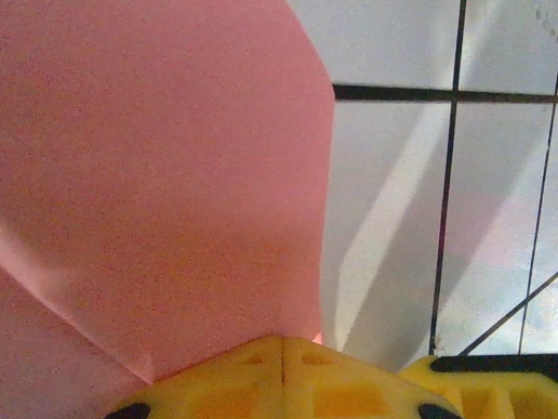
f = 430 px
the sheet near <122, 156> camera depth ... 6.5cm
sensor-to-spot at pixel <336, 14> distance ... 9.1cm
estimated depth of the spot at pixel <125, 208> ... 6.7cm
